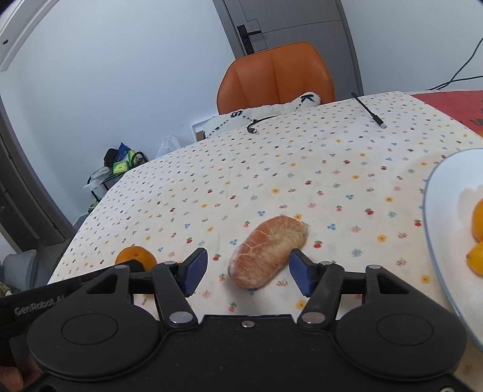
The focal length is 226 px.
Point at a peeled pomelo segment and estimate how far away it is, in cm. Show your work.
Pixel: (267, 251)
Edge pixels: (249, 234), (284, 266)
Span in the image = √((284 − 249)² + (266 − 234)²) = 47 px
Real span ≈ 3.6 cm
Distance from the camera = focal length × real span ÷ span in the image = 226 × 3.6 ÷ 47 = 17.3 cm
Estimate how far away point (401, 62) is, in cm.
82.7
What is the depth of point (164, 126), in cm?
165.8
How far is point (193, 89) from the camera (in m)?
1.502
